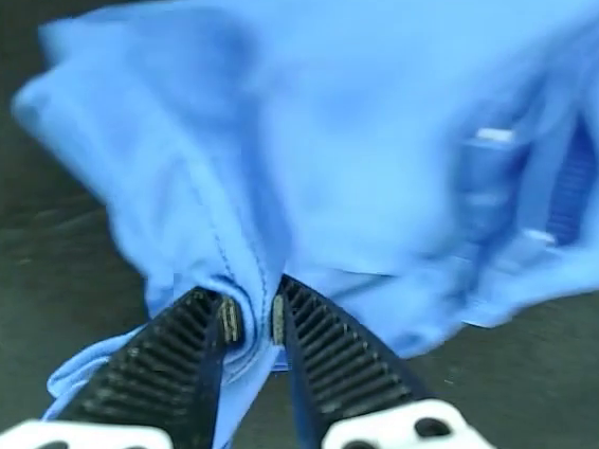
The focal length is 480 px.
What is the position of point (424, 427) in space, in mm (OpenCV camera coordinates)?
(21, 33, 80)

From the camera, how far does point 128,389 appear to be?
0.289ft

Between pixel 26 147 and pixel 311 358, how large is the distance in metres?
0.120

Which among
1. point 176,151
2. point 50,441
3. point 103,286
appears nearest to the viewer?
point 50,441

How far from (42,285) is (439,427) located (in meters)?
0.157

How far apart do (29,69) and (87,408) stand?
0.111 meters

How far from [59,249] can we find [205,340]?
9.7 centimetres

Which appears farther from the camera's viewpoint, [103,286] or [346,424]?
[103,286]

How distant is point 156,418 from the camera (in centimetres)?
8.4

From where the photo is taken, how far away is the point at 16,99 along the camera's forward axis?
150mm

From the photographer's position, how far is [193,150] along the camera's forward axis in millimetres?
126

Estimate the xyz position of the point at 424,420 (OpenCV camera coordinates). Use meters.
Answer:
(0.021, 0.032, 0.080)

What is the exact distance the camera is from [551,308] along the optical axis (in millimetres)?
187

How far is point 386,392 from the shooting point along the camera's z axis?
0.089 metres

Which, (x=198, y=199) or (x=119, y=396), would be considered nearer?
(x=119, y=396)

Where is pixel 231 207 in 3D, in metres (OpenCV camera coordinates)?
(-0.018, -0.005, 0.127)

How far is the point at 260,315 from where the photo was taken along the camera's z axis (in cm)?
12.9

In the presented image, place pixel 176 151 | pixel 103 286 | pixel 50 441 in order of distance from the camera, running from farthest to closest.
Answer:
pixel 103 286 > pixel 176 151 > pixel 50 441

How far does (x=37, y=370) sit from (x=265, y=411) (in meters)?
0.096

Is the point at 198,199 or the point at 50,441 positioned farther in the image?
the point at 198,199

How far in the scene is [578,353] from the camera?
0.646 feet

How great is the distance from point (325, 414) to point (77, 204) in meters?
0.121

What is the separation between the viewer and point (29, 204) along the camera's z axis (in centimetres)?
16.7
